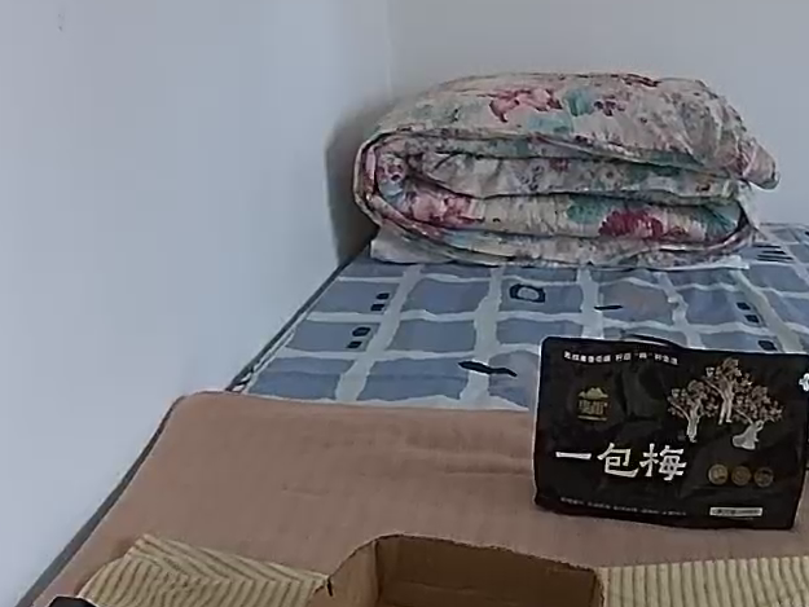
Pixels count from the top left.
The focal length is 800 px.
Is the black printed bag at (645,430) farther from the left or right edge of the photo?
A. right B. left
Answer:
B. left
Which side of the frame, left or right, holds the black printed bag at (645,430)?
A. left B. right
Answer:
B. right
